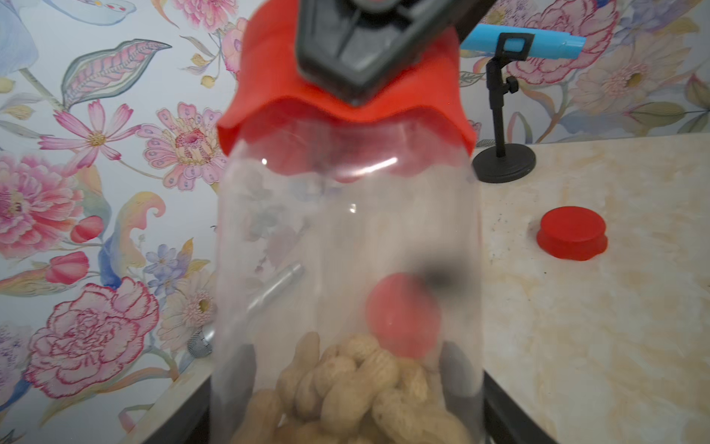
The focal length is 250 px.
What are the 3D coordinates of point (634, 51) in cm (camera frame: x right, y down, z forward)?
(46.8, -26.9, 42.4)

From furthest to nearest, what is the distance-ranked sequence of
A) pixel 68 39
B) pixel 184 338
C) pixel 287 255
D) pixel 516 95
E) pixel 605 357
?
pixel 516 95 > pixel 184 338 > pixel 68 39 > pixel 605 357 > pixel 287 255

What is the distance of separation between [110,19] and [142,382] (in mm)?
525

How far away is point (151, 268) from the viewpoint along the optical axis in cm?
40.8

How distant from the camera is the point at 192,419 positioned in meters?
0.062

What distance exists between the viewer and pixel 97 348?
1.219 feet

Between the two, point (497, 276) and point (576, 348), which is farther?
point (497, 276)

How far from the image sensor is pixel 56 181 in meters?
0.323

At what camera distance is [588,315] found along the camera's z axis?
28.4 cm

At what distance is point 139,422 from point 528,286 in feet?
2.060

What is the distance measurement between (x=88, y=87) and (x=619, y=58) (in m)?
0.839

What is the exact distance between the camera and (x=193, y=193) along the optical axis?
440mm

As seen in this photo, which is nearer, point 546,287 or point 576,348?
point 576,348

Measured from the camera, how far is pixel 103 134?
1.150 feet

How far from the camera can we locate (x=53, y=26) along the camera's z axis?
30.6 centimetres

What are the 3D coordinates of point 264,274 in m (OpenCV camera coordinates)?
(-0.029, 0.015, 0.080)

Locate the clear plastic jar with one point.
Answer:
(344,230)

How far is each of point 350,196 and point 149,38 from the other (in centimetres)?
50.2
